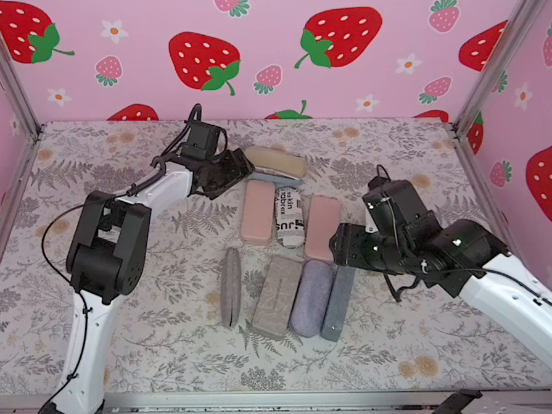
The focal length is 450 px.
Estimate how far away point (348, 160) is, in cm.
117.0
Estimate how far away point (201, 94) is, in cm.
119.2
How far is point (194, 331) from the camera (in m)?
0.89
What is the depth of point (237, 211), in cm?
106.5
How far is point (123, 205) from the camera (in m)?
0.64
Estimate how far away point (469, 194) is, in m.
1.11
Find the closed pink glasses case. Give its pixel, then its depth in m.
(258, 203), 1.062 m
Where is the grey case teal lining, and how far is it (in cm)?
(272, 306), 87.8 cm
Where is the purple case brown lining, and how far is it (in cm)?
(314, 289), 90.3 cm
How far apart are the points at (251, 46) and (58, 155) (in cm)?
57.1
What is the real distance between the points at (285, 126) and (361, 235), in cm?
58.4
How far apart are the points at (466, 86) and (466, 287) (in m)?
0.83
